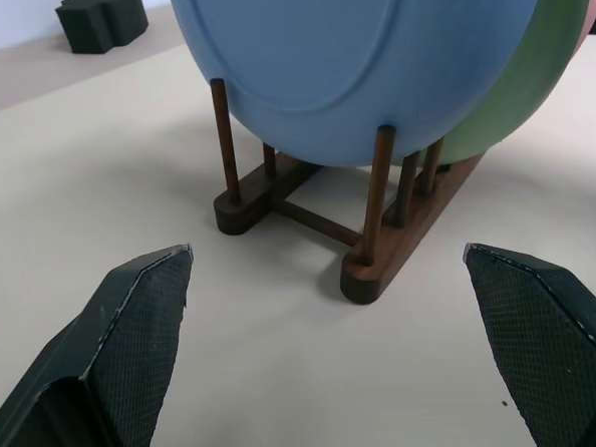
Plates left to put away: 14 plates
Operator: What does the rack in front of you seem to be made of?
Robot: It seems to be made of dark brown wood.
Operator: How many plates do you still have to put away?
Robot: I still have 14 plates to put away.
Operator: For this image, determine the depth of the spot at pixel (265, 330). Report lengths in mm. A rough figure will do. Leave out the unit.
Robot: 198
Operator: How far off is the spot at pixel (413, 216) from whoever took this picture? Report lengths in mm. A rough figure will do. Leave out the unit.
Robot: 237
Operator: The blue plate at (371, 62) — depth? Report lengths in mm. A rough figure will do. Leave out the unit.
Robot: 146
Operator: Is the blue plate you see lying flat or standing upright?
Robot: Standing upright.
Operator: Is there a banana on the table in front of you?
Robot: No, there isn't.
